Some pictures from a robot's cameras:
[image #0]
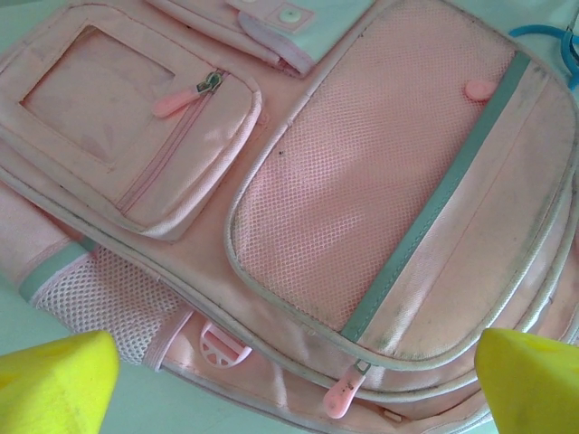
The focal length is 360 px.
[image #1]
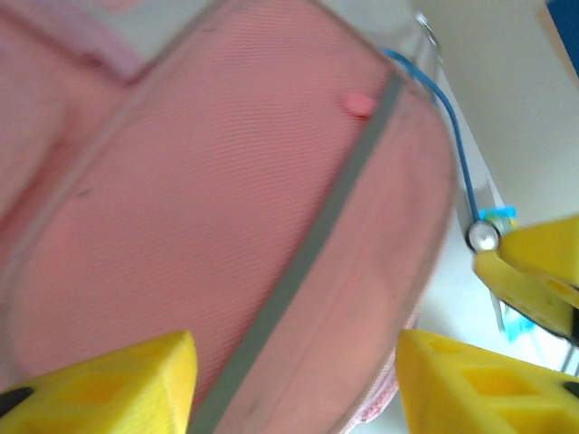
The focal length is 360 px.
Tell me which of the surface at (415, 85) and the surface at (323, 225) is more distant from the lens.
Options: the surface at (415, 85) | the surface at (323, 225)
the surface at (415, 85)
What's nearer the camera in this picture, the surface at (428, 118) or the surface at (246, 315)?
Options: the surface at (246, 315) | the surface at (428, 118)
the surface at (246, 315)
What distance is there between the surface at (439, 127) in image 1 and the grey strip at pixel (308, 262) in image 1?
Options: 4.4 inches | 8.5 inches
4.4 inches
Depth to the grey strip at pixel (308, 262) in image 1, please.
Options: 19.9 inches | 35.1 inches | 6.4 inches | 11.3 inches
6.4 inches
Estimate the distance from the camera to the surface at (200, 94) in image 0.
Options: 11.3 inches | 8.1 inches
8.1 inches
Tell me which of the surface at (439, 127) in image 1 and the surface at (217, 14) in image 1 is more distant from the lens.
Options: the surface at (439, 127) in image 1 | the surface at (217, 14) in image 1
the surface at (439, 127) in image 1
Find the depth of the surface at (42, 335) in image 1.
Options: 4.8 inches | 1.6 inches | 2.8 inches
4.8 inches
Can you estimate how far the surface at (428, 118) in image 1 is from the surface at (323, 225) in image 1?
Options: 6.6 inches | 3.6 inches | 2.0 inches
3.6 inches
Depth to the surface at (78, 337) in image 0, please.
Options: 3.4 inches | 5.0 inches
3.4 inches
